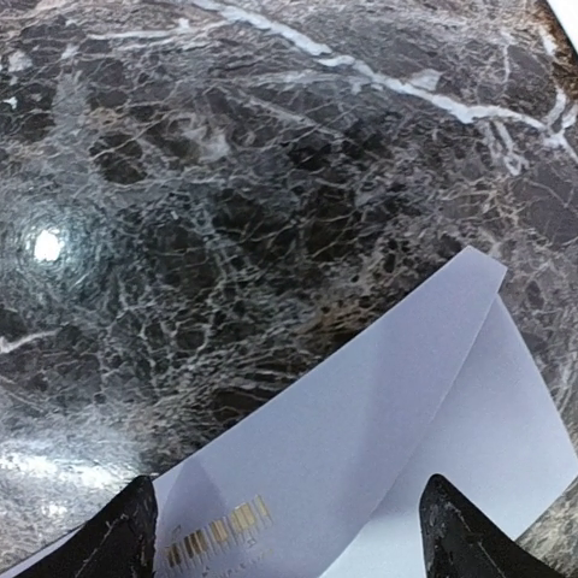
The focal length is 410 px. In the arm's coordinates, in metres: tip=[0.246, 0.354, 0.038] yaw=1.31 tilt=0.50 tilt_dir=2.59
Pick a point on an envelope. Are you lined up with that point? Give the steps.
Envelope: at (307, 490)
Going straight down, the gripper lands at: (289, 499)
Gap right in the picture ≈ 0.004 m
Gap up in the picture ≈ 0.003 m
Picture right, in the arm's axes = (cos(yaw), sin(yaw)) = (cos(1.31), sin(1.31)) = (0.258, 0.966)
Picture up, in the arm's axes = (-sin(yaw), cos(yaw)) = (-0.966, 0.258)
Move = gap right · picture right + gap up · picture up = 0.004 · (0.258, 0.966) + 0.003 · (-0.966, 0.258) = (-0.002, 0.005) m
Target = tip + move = (0.246, 0.354) + (-0.002, 0.005) = (0.244, 0.359) m
Distance to move = √((-0.002)² + 0.005²) = 0.005 m
Lined up (within 0.02 m)? 0.005 < 0.02, so yes
